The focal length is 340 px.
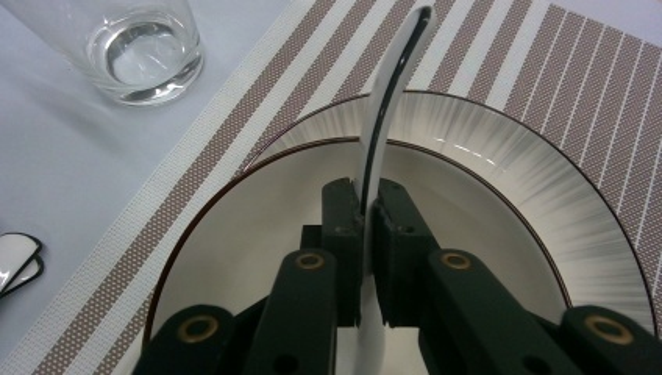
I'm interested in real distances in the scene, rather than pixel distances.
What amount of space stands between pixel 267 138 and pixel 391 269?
129mm

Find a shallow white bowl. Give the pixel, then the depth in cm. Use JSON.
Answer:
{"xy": [258, 203], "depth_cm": 11.2}

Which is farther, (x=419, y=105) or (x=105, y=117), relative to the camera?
(x=105, y=117)

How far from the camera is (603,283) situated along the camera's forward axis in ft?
0.486

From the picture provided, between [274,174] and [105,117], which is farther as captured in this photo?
[105,117]

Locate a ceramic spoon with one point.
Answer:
[386,86]

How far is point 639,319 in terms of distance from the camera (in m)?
0.137

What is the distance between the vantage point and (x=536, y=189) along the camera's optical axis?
0.542 ft

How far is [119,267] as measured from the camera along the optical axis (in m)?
0.163

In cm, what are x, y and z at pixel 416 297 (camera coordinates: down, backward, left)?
(2.5, -7.7, -1.9)

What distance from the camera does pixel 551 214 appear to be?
6.41 inches

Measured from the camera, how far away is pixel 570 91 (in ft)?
0.672

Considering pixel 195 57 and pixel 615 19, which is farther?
pixel 615 19

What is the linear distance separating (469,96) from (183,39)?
0.169 meters

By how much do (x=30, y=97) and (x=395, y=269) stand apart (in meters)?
0.229

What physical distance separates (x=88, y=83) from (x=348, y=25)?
0.160 metres

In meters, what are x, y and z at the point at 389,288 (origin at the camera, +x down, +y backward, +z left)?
(0.023, -0.078, -0.014)

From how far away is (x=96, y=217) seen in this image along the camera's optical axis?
0.170 metres

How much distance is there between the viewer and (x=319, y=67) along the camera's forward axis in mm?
204
